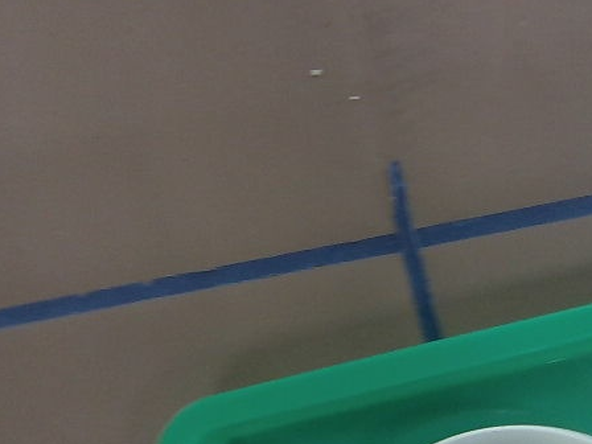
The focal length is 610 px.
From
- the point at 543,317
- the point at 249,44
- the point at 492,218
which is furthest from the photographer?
the point at 249,44

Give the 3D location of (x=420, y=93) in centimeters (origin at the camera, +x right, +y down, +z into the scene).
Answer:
(6.3, -6.5, 31.1)

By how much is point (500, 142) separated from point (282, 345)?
149 mm

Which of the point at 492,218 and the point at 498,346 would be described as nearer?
the point at 498,346

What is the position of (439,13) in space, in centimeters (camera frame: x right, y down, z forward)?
(7.4, -10.7, 31.5)

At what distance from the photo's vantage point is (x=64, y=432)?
1.014 feet

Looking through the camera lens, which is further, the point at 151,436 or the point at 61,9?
the point at 61,9

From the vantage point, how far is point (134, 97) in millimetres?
325

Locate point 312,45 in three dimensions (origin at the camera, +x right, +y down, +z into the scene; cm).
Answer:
(0.9, -9.1, 31.9)

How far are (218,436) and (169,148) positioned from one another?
144mm

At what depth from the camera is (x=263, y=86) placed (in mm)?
319

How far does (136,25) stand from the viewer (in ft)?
1.080

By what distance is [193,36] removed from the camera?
326 millimetres

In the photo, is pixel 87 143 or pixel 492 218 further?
pixel 87 143

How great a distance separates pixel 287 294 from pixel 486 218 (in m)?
0.106

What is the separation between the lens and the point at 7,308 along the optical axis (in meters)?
0.319

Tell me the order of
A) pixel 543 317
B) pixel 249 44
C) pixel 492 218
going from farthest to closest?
1. pixel 249 44
2. pixel 492 218
3. pixel 543 317

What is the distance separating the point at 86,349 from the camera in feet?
1.026

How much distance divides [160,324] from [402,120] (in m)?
0.159

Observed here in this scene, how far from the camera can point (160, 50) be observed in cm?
32.6

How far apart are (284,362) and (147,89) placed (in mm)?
157

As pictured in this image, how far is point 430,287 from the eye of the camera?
11.83 inches

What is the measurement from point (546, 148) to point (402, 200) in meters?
0.076
